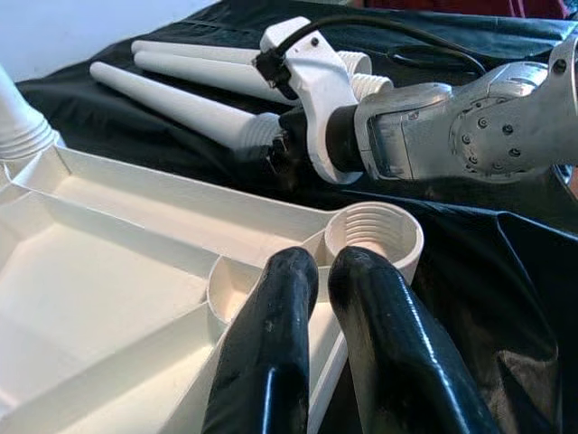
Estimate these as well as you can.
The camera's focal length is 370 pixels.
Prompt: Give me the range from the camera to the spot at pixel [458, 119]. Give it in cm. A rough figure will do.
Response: about 21cm

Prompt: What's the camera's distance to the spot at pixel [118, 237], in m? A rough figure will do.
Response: about 0.26m

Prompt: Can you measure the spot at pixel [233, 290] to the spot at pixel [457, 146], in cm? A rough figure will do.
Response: about 16cm

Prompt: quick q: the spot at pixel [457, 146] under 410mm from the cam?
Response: yep

